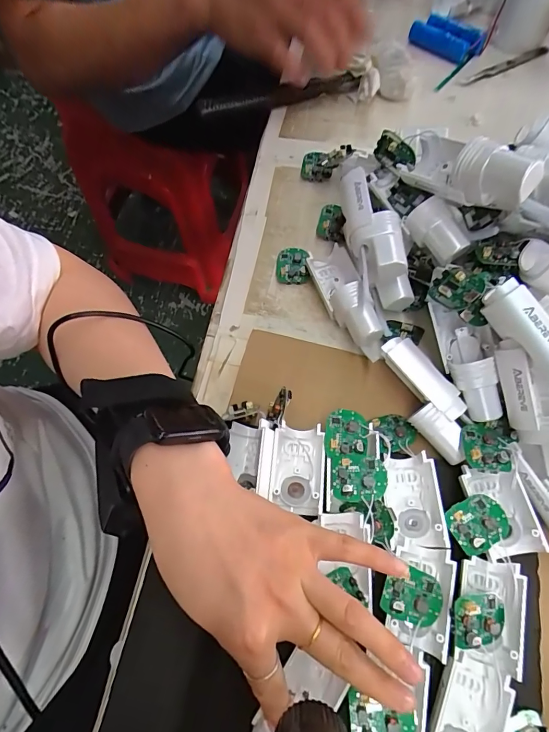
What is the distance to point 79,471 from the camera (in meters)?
0.377

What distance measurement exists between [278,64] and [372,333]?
281 mm

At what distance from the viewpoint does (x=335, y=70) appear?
40.5cm

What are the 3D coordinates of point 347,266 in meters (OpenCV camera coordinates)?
(0.061, -0.082, 0.337)

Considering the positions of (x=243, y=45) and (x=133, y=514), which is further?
(x=243, y=45)

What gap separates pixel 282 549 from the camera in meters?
0.213

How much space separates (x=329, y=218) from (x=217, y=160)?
3.102 ft

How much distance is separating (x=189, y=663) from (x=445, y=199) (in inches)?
13.40

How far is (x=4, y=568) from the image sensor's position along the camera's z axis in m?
0.248

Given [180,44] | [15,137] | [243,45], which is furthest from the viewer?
[15,137]

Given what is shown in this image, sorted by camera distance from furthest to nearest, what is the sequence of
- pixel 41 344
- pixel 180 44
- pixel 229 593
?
1. pixel 180 44
2. pixel 41 344
3. pixel 229 593

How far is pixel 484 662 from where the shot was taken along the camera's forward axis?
23.7 centimetres

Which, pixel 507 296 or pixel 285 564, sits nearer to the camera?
pixel 285 564

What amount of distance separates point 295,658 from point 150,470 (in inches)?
5.36

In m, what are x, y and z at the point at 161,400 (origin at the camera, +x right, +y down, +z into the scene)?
(-0.067, 0.020, 0.240)

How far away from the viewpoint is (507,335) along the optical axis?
0.824ft

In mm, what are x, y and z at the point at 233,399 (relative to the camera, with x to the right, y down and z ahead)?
(-32, 26, 312)

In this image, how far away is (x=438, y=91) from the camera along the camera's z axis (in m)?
0.429

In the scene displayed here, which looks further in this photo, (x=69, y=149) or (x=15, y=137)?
(x=15, y=137)

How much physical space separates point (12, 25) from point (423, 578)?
0.676 m

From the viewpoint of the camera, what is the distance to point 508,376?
0.847 ft

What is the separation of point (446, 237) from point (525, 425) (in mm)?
134

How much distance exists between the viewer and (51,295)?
0.974 ft
